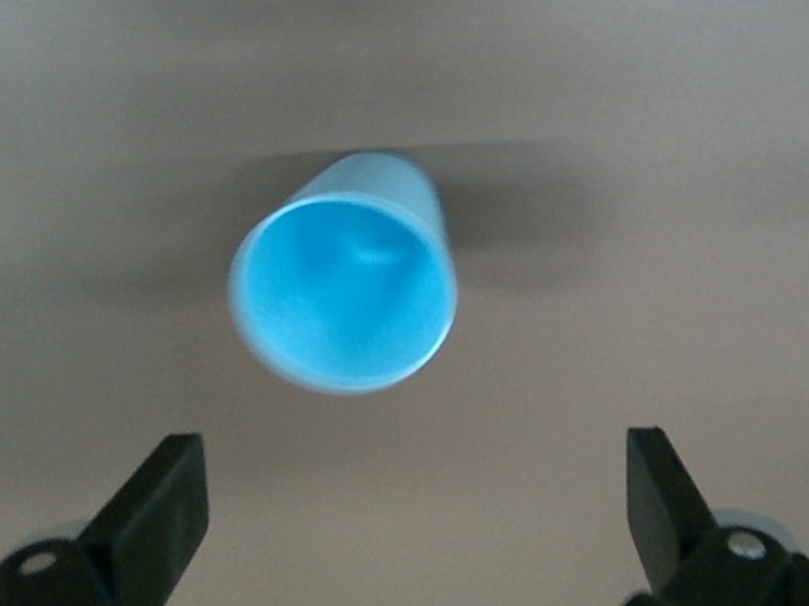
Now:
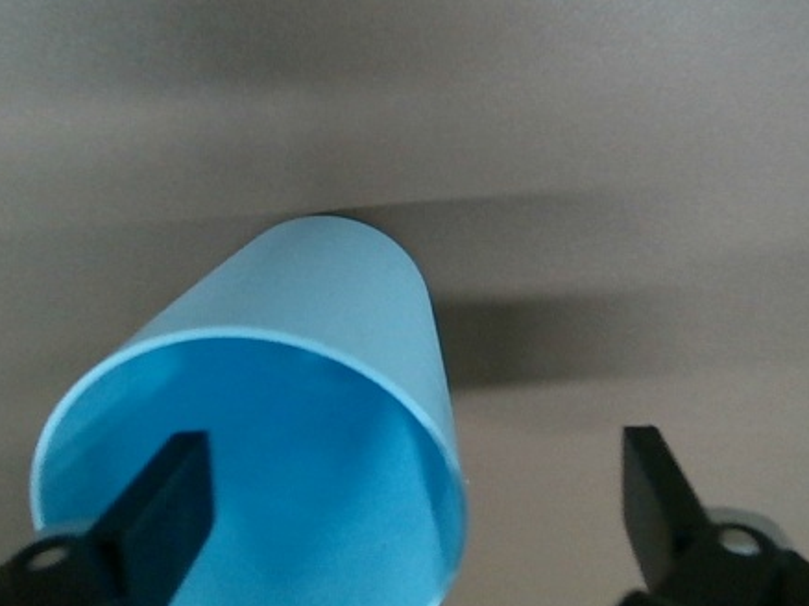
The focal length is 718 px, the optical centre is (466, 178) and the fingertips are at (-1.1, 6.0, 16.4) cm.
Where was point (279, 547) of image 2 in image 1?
[353, 330]
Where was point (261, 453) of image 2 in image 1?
[343, 284]
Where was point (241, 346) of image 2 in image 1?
[341, 210]
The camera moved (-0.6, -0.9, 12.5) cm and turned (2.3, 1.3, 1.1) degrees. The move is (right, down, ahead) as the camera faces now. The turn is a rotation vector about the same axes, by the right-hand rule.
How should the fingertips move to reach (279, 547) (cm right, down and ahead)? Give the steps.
Same point in image 1: (353, 330)
Lens distortion: small
With the camera's turn undone = (353, 330) rotated by (-2.3, -1.3, -1.1) degrees = (338, 363)
Disparity in y = 363 - 547 = -184 px
Pixels from centre = 363 - 178 = 185 px
Depth = (focal length · move down - pixels from centre · move ahead) / disparity = (718 · (-0.9) - 185 · 12.5) / (-184) = (-646.2 - 2312.5) / (-184) = -2958.7 / (-184) = 16.1 cm
Right of the camera = (x - centre x) · depth / focal length = (279 - 466) · 16.1 / 718 = -4.2 cm
Down from the camera = (y - centre y) · depth / focal length = (547 - 178) · 16.1 / 718 = 8.3 cm
From the fingertips = (right, down, depth) - fingertips = (-4.2, 8.3, 16.1) - (-1.1, 6.0, 16.4) = (-3.1, 2.3, -0.3) cm
If I closed now, would that point be between the fingertips? no
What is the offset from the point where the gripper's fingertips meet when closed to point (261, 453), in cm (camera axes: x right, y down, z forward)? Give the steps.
Same point in image 1: (343, 284)
Lens distortion: small
With the camera's turn undone = (343, 284) rotated by (-2.3, -1.3, -1.1) degrees = (328, 317)
Disparity in y = 317 - 453 = -136 px
Pixels from centre = 317 - 178 = 139 px
Depth = (focal length · move down - pixels from centre · move ahead) / disparity = (718 · (-0.9) - 139 · 12.5) / (-136) = (-646.2 - 1737.5) / (-136) = -2383.7 / (-136) = 17.5 cm
Right of the camera = (x - centre x) · depth / focal length = (261 - 466) · 17.5 / 718 = -5.0 cm
Down from the camera = (y - centre y) · depth / focal length = (453 - 178) · 17.5 / 718 = 6.7 cm
From the fingertips = (right, down, depth) - fingertips = (-5.0, 6.7, 17.5) - (-1.1, 6.0, 16.4) = (-3.9, 0.7, 1.1) cm
If I closed now, would that point be between the fingertips? maybe
